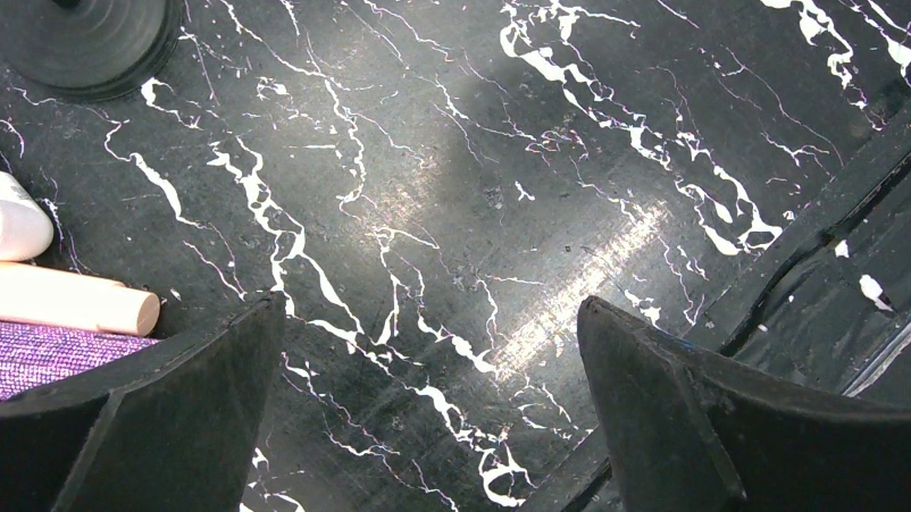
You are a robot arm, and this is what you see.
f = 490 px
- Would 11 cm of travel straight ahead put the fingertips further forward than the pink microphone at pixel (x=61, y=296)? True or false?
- True
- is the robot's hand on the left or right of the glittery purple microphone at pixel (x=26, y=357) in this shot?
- Right
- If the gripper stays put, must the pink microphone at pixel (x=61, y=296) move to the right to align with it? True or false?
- True
